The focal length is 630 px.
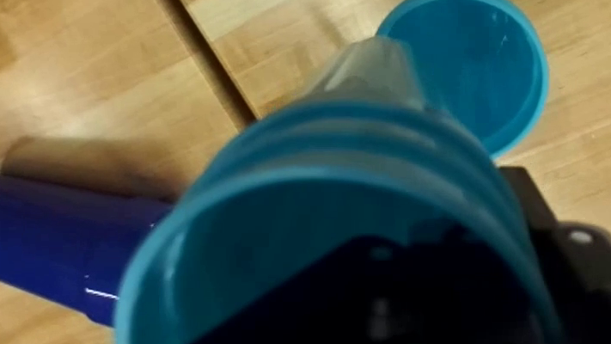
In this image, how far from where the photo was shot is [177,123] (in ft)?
1.430

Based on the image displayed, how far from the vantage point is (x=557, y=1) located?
1.134 feet

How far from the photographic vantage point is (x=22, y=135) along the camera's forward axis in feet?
1.536

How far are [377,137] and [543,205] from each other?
51mm

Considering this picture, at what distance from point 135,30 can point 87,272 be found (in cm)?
15.4

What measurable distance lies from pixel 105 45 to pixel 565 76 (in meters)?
0.292

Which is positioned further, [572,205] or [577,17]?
[572,205]

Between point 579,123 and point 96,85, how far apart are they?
0.316 m

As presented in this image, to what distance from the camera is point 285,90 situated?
0.408 metres

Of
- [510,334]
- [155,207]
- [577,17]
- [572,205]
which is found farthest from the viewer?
[155,207]

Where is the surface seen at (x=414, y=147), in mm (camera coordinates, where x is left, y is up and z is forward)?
(-20, 4, 112)

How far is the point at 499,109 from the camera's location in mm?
279

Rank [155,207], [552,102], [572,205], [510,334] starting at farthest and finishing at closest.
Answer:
[155,207] → [572,205] → [552,102] → [510,334]

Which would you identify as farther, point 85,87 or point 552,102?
point 85,87

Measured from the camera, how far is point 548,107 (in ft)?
1.231

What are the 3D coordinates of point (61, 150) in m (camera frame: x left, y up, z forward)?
(0.170, 0.016, 0.468)

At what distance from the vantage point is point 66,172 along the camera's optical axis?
18.75 inches

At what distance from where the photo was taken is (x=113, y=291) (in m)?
0.403

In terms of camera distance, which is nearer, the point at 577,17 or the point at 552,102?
the point at 577,17

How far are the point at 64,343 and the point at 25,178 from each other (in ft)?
0.494

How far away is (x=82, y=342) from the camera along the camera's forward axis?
21.50 inches

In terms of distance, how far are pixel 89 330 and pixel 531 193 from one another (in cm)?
46.9

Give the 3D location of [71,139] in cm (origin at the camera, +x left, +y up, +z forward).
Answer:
(16.2, 2.3, 46.2)
